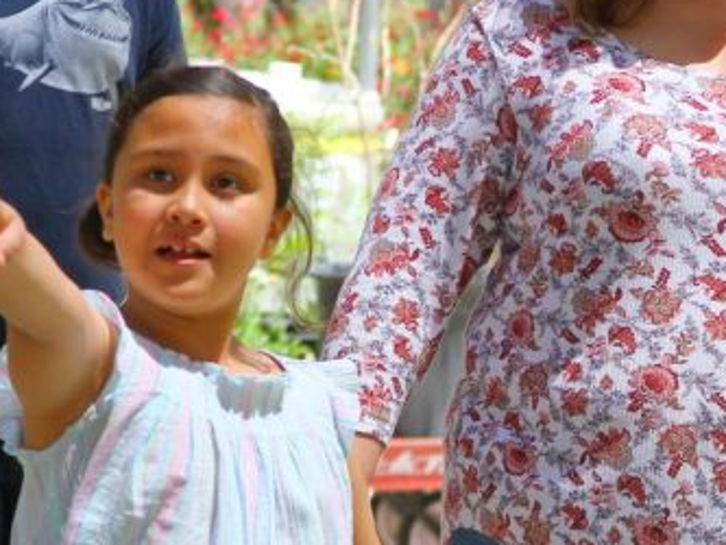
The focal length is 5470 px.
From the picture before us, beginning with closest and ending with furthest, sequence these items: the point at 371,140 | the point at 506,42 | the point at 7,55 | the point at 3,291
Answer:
the point at 3,291
the point at 506,42
the point at 7,55
the point at 371,140

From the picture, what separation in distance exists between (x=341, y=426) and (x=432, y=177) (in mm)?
343

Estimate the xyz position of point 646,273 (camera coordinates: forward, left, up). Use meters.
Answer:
(5.42, -0.28, 0.00)

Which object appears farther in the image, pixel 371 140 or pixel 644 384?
pixel 371 140

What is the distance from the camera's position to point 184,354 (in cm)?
534

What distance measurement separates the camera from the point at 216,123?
17.3ft

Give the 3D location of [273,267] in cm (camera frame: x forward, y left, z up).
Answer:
(1548, 25, 2)

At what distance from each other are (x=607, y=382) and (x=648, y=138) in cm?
25

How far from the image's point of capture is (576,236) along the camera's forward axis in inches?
216

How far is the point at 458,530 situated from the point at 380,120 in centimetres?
1161

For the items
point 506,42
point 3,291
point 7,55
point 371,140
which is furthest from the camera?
point 371,140

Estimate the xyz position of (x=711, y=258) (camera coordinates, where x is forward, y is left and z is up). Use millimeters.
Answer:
(5404, -345, 14)

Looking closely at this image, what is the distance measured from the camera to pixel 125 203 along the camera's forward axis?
5311mm

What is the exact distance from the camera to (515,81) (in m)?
5.58

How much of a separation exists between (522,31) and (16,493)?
172cm

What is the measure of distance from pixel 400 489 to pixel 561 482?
870 centimetres

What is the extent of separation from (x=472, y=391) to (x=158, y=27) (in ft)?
4.77

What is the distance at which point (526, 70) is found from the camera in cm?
557

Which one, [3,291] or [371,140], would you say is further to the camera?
[371,140]

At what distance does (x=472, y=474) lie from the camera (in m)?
5.65

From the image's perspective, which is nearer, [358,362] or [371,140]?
[358,362]

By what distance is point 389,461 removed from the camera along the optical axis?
14.3m

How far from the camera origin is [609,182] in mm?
5420
